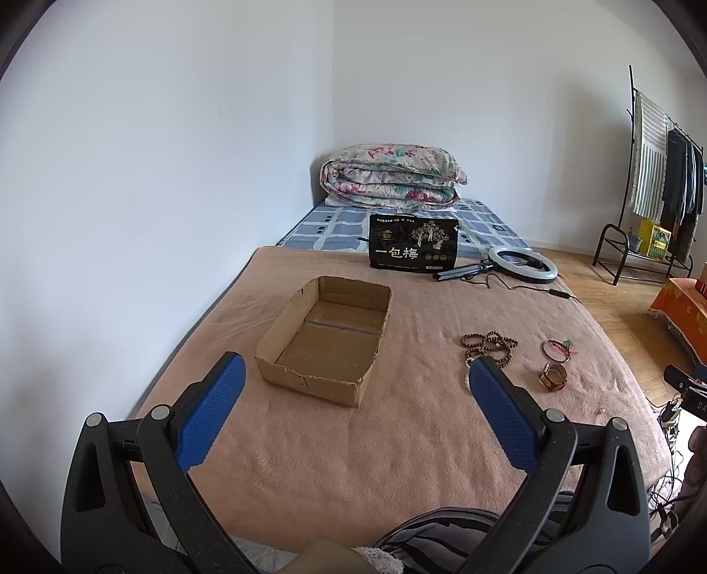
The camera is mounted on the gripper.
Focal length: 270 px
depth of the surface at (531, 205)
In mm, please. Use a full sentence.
From the lens, the surface at (531, 205) is about 1675 mm away.

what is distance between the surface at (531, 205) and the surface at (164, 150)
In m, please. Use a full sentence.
The vector from the surface at (531, 205) to the surface at (164, 150) has a length of 2.14 m.

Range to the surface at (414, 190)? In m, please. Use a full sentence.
The distance from the camera to the surface at (414, 190) is 1.32 m.

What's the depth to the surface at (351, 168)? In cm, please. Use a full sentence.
From the viewpoint of this photo, the surface at (351, 168) is 127 cm away.

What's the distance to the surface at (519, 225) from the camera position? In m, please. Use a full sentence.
In camera coordinates, the surface at (519, 225) has a depth of 1.77 m.

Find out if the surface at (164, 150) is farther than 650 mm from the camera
Nope

